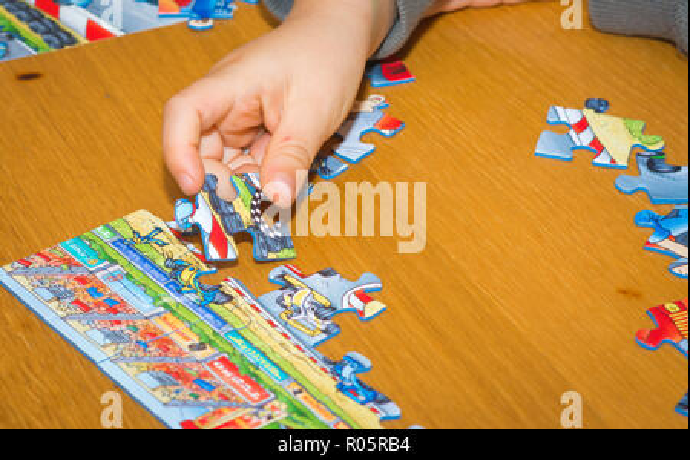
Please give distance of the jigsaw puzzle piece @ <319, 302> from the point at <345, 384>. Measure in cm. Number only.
4

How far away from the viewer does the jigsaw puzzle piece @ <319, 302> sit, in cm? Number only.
47

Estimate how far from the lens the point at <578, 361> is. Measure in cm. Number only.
46

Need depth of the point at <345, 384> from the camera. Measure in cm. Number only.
45

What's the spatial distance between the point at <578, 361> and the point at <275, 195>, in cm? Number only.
13

